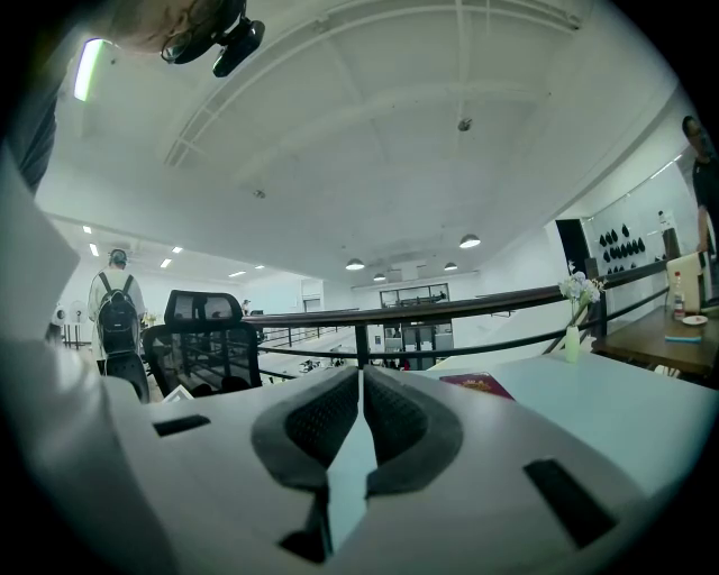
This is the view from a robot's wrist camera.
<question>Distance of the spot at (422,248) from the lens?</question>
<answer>5.55 m</answer>
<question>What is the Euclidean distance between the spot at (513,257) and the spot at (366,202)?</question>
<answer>4.00 m</answer>
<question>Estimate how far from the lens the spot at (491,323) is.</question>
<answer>4.51 m</answer>
